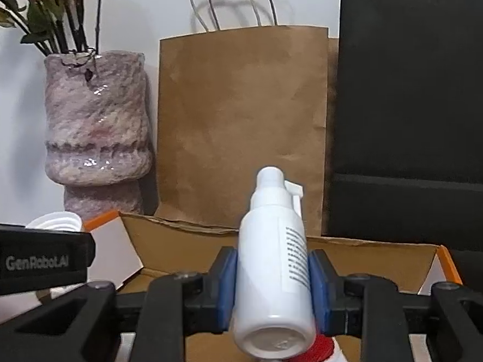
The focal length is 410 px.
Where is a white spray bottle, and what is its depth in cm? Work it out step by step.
Pixel: (275, 270)
Endpoints: (236, 268), (307, 260)
Size in the image = √((307 − 236)² + (268 − 260)²) = 71 px
Actual size ≈ 2.3 cm
Depth = focal length × actual size ÷ size in the image = 410 × 2.3 ÷ 71 = 13.3 cm
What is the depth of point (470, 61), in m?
0.32
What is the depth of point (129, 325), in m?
0.09
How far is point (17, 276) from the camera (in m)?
0.10
